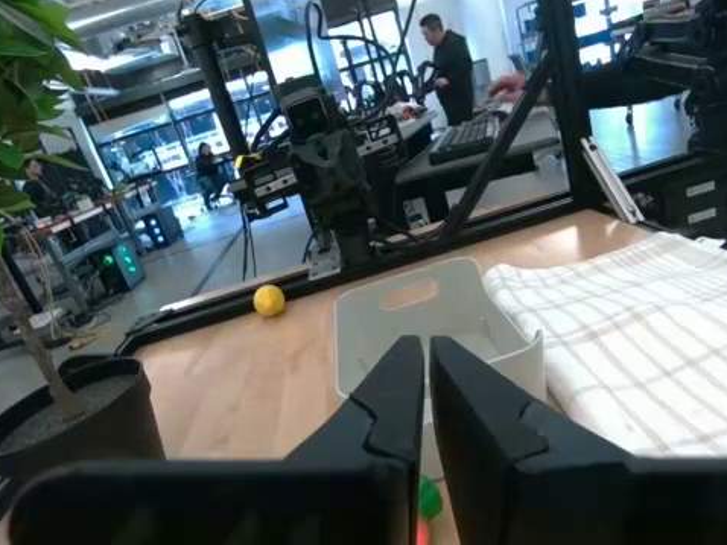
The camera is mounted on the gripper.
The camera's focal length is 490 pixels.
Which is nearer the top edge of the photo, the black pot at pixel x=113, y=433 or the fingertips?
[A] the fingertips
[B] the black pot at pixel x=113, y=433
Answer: A
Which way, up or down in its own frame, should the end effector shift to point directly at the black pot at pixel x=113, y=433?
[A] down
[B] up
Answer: A
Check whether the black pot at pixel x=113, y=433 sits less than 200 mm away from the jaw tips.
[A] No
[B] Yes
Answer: A
